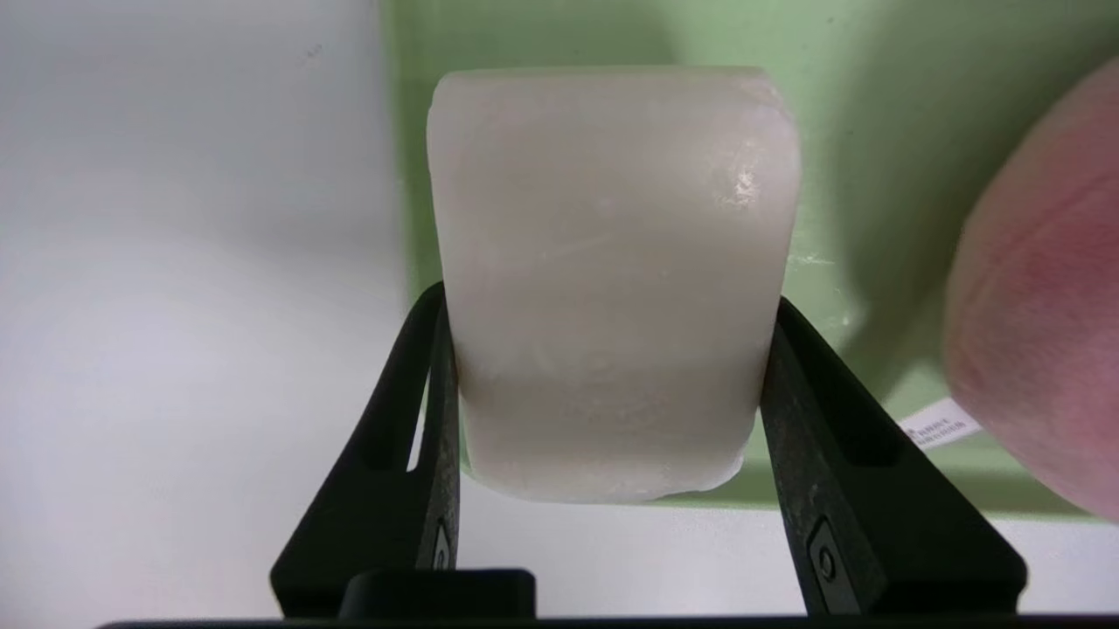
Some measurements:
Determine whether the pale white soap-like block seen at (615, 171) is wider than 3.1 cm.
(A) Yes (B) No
(A) Yes
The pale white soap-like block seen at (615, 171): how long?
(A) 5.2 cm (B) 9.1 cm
(B) 9.1 cm
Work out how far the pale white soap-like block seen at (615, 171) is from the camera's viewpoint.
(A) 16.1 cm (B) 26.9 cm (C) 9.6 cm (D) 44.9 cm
(C) 9.6 cm
